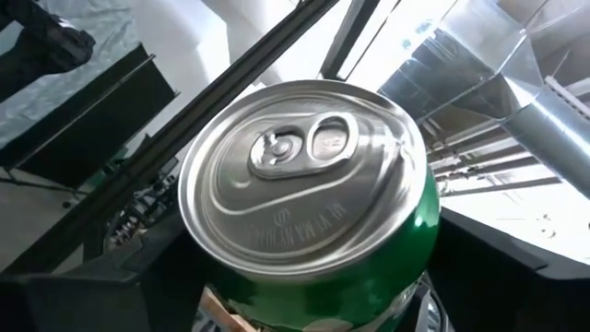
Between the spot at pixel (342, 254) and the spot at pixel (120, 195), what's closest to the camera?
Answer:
the spot at pixel (342, 254)
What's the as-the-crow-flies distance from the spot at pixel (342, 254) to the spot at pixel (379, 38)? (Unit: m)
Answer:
2.97 m
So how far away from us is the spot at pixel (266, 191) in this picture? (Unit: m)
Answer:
0.08 m
